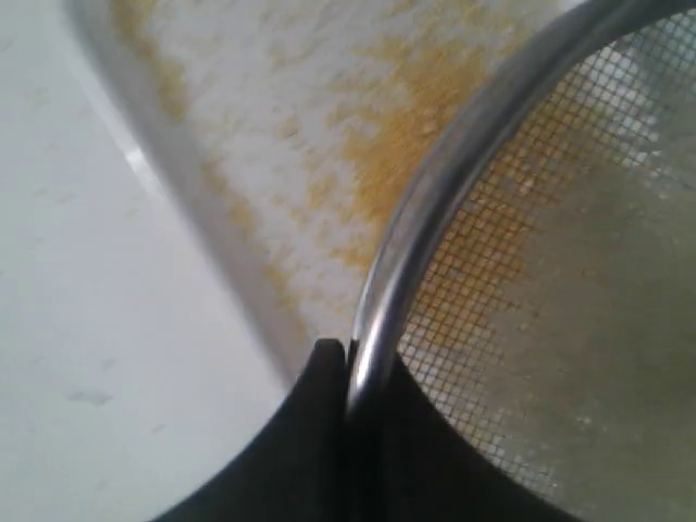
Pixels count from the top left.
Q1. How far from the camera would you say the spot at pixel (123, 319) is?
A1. 204 mm

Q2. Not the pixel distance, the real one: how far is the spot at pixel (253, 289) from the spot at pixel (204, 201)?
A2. 38 mm

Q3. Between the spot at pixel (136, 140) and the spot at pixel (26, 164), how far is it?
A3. 38 mm

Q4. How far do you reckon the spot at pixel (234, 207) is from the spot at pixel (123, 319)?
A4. 59 mm

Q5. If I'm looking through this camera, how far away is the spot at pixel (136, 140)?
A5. 198 mm

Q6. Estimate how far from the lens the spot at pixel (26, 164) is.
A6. 193 mm

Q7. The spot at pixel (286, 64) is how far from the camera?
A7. 201 mm

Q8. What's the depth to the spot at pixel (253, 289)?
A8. 206 mm

